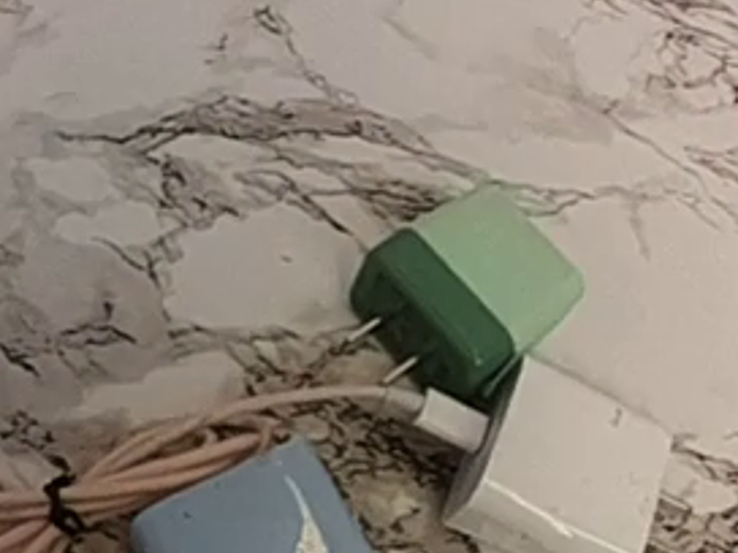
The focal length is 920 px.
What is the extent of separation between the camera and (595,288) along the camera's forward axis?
261mm

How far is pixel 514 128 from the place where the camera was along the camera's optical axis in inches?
11.30

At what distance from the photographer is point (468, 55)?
0.30m

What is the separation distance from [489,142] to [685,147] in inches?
3.01

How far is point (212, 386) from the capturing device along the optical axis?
0.22m

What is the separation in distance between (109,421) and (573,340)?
127 millimetres

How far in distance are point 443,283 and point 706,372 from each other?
0.314 ft

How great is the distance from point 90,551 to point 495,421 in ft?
0.31

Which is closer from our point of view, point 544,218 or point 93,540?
point 93,540

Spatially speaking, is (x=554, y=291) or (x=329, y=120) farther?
(x=329, y=120)

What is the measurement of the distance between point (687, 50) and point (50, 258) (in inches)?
9.77

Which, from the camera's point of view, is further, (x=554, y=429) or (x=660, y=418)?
(x=660, y=418)

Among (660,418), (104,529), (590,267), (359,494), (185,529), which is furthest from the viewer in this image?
(590,267)

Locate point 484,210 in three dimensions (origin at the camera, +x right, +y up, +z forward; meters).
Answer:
(0.029, 0.017, 0.232)

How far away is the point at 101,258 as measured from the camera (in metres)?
0.23

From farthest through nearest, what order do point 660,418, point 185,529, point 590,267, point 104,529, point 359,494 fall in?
point 590,267
point 660,418
point 359,494
point 104,529
point 185,529

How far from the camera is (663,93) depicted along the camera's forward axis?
0.32m

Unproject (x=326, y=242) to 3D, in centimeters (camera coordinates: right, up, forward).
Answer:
(-1.1, 0.9, 24.6)

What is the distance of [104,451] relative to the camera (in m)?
0.20

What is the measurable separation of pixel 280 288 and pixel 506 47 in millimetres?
129

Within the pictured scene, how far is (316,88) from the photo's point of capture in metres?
0.28

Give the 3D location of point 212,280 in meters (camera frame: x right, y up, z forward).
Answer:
(-0.040, -0.001, 0.231)

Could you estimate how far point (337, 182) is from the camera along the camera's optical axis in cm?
25.8
